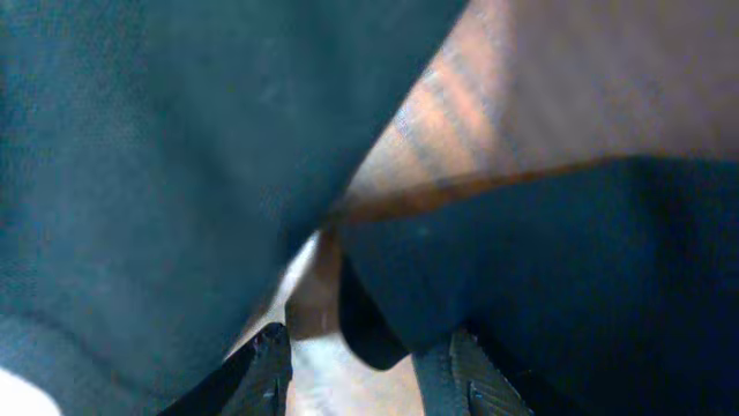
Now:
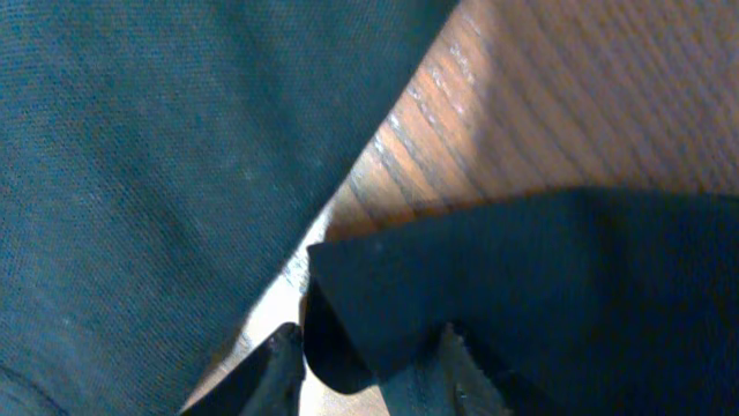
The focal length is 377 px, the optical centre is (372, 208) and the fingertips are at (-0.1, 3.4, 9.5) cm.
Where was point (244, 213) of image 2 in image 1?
[289, 151]
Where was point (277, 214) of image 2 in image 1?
[325, 152]
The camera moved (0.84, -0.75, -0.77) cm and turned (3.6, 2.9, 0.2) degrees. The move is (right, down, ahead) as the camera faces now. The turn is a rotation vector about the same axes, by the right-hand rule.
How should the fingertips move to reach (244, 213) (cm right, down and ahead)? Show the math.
Same point in image 1: (289, 151)
Lens distortion: small
Without the rotation = (289, 151) rotated by (-3.6, -2.9, -0.2) degrees = (269, 175)
Disparity in y = 175 - 213 = -38 px
Pixels from centre = 175 - 208 = -33 px
Depth = (focal length * move down - pixels from centre * move ahead) / disparity = (377 * (-0.75) - (-33) * (-0.77)) / (-38) = (-282.75 - 25.41) / (-38) = -308.16 / (-38) = 8.1 cm
Right of the camera = (x - centre x) * depth / focal length = (244 - 372) * 8.1 / 377 = -2.8 cm
Down from the camera = (y - centre y) * depth / focal length = (213 - 208) * 8.1 / 377 = 0.1 cm
Offset = (right, down, depth) - fingertips = (-2.8, 0.1, 8.1) - (-0.1, 3.4, 9.5) = (-2.7, -3.3, -1.4) cm
Between the fingers? no
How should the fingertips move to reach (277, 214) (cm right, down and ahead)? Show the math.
Same point in image 1: (325, 152)
Lens distortion: small
Without the rotation = (325, 152) rotated by (-3.6, -2.9, -0.2) degrees = (306, 176)
Disparity in y = 176 - 214 = -38 px
Pixels from centre = 176 - 208 = -32 px
Depth = (focal length * move down - pixels from centre * move ahead) / disparity = (377 * (-0.75) - (-32) * (-0.77)) / (-38) = (-282.75 - 24.64) / (-38) = -307.39 / (-38) = 8.1 cm
Right of the camera = (x - centre x) * depth / focal length = (277 - 372) * 8.1 / 377 = -2.0 cm
Down from the camera = (y - centre y) * depth / focal length = (214 - 208) * 8.1 / 377 = 0.1 cm
Offset = (right, down, depth) - fingertips = (-2.0, 0.1, 8.1) - (-0.1, 3.4, 9.5) = (-1.9, -3.3, -1.4) cm
Between the fingers? no
